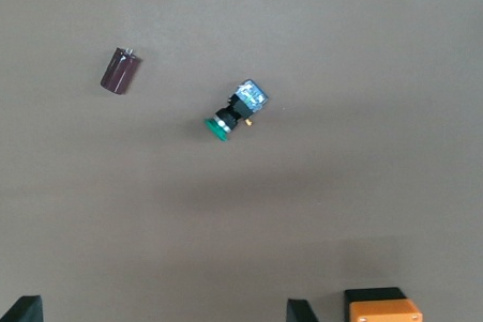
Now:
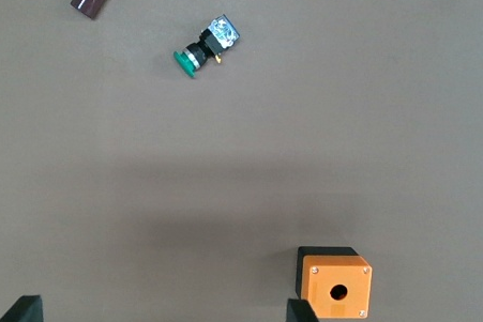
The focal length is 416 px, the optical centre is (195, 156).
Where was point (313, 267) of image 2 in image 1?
[361, 317]
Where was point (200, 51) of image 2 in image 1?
[230, 117]
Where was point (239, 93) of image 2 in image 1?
[272, 150]
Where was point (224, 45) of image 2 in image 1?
[253, 109]
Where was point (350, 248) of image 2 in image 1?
[397, 289]
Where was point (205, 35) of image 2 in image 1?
[233, 101]
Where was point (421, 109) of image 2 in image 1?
[461, 148]
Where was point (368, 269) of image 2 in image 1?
[418, 315]
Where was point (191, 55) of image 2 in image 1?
[220, 121]
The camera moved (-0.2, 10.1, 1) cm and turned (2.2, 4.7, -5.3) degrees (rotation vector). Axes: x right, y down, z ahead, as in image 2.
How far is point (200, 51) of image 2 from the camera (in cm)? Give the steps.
Same point in image 1: (230, 117)
Lens distortion: small
Corrected for the turn = (230, 117) rotated by (-2.2, -4.7, 5.3) degrees = (198, 135)
Disparity in y = 135 - 51 = 84 px
Pixels from centre = 135 - 156 = -21 px
Depth = (focal length * move down - pixels from centre * move ahead) / disparity = (416 * 10.1 - (-21) * 1) / 84 = (4201.6 - (-21)) / 84 = 4222.6 / 84 = 50.3 cm
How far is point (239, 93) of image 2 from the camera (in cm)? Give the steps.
Same point in image 1: (272, 150)
Lens distortion: small
Corrected for the turn = (272, 150) rotated by (-2.2, -4.7, 5.3) degrees = (237, 171)
Disparity in y = 171 - 93 = 78 px
Pixels from centre = 171 - 156 = 15 px
Depth = (focal length * move down - pixels from centre * move ahead) / disparity = (416 * 10.1 - 15 * 1) / 78 = (4201.6 - 15) / 78 = 4186.6 / 78 = 53.7 cm
